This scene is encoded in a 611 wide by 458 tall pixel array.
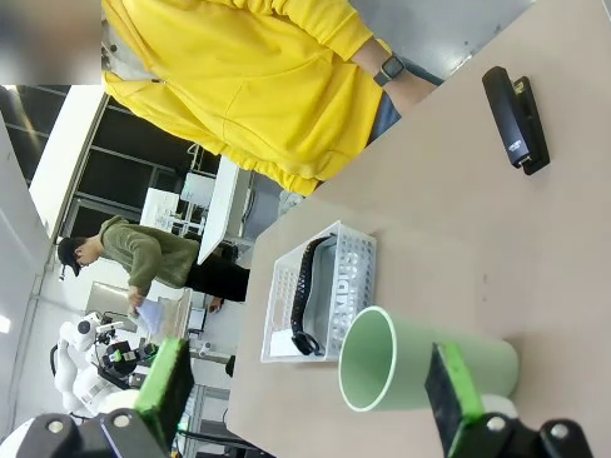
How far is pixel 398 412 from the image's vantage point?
54.2 centimetres

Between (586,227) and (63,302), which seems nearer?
(586,227)

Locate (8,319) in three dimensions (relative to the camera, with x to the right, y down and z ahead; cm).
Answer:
(-292.4, 93.2, 374.4)

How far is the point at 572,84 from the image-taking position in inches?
15.64

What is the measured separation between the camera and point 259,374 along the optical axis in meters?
1.06

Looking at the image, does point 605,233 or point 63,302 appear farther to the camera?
point 63,302

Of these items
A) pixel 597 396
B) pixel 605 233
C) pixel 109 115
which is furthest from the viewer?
pixel 109 115

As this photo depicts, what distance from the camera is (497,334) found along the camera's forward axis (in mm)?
430

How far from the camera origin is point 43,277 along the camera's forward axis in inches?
190.80

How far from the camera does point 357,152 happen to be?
93.1 cm

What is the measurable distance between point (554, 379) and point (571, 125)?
0.803 ft

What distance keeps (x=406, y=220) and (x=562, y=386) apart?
355 millimetres

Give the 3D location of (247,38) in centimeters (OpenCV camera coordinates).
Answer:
(-10.6, -35.5, 78.5)

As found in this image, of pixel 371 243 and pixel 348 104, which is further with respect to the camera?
pixel 348 104

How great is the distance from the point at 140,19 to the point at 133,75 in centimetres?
14.3

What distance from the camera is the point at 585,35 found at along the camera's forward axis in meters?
0.38

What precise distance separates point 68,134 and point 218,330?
10.421 ft

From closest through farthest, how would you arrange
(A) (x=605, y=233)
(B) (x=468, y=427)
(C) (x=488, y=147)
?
1. (B) (x=468, y=427)
2. (A) (x=605, y=233)
3. (C) (x=488, y=147)

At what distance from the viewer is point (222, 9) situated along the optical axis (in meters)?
0.76

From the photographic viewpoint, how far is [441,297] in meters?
0.53

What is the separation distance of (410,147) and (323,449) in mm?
508

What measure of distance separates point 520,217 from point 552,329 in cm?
12.8

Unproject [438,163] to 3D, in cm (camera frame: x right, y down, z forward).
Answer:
(18.5, -9.0, 60.4)
